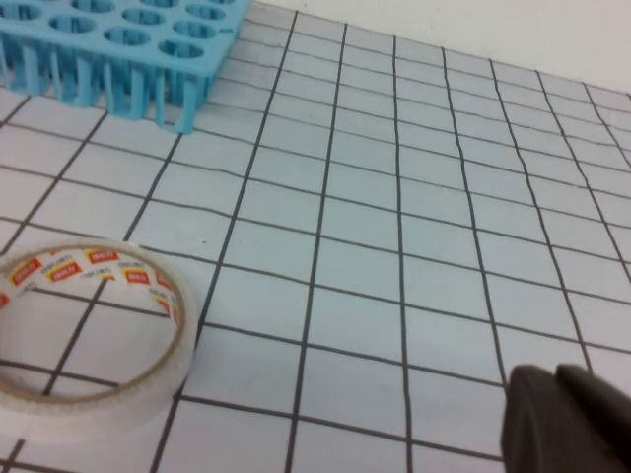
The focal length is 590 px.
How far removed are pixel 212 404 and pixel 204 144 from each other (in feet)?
0.630

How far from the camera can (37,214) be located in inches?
11.87

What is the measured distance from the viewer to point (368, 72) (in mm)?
518

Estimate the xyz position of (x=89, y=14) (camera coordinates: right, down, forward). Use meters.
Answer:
(-0.137, -0.143, 0.376)

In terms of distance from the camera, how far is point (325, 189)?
0.372 metres

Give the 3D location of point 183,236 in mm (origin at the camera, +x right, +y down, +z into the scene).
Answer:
(-65, -3, 312)

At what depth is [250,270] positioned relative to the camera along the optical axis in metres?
0.304

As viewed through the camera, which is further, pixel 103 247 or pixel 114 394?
pixel 103 247

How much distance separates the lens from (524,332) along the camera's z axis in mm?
313

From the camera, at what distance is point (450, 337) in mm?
299

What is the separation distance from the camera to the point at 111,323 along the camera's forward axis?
0.854 ft

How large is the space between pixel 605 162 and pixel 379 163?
206 millimetres

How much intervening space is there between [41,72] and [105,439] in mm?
255

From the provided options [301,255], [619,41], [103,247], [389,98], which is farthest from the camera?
[619,41]

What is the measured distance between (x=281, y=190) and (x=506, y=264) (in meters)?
0.141

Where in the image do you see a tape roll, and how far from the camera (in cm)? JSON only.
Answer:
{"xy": [89, 329], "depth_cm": 25.5}

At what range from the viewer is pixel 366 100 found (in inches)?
18.84

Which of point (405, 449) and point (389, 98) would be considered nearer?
point (405, 449)
